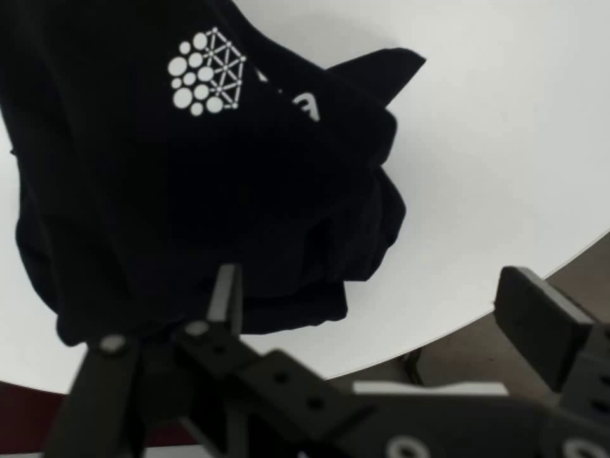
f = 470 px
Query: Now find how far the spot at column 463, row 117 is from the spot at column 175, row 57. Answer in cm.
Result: 18.9 centimetres
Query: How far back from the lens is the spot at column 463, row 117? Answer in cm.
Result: 30.9 centimetres
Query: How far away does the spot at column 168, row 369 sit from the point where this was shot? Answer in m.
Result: 0.108 metres
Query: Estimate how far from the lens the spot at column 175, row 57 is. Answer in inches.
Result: 8.4 inches
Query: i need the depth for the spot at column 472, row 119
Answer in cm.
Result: 30.9 centimetres
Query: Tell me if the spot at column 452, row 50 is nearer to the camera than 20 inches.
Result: Yep
